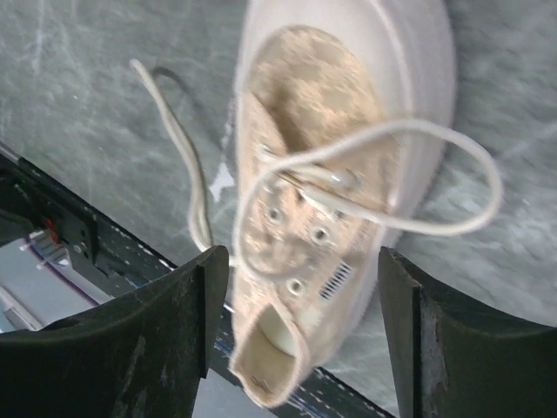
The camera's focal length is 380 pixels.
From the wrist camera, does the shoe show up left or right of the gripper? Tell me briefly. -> Going by the photo, right.
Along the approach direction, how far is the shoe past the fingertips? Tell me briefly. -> About 5.4 cm along the axis.
